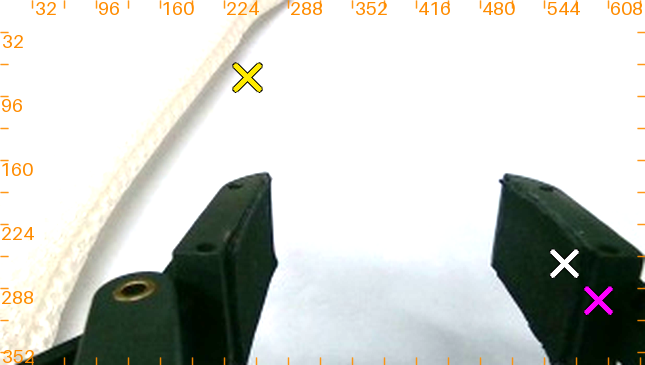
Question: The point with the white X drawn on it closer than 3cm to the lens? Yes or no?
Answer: No

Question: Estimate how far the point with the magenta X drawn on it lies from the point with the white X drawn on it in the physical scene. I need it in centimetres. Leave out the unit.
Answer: 0.7

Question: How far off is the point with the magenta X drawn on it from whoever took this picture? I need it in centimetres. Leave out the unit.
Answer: 6.7

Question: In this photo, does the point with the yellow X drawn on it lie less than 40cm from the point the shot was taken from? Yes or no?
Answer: Yes

